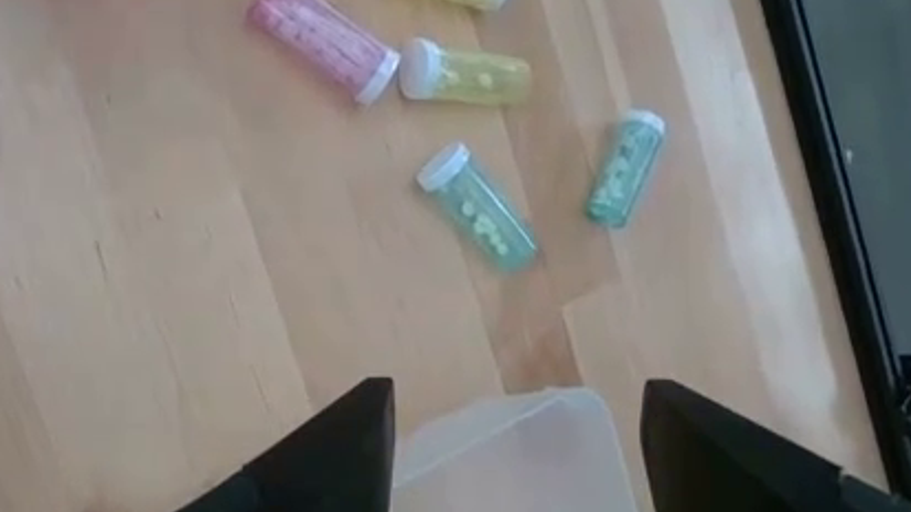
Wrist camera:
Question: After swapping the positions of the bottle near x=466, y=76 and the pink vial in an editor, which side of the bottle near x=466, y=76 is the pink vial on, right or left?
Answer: right

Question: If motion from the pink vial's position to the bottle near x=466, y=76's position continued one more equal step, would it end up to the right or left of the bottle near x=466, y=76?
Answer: right

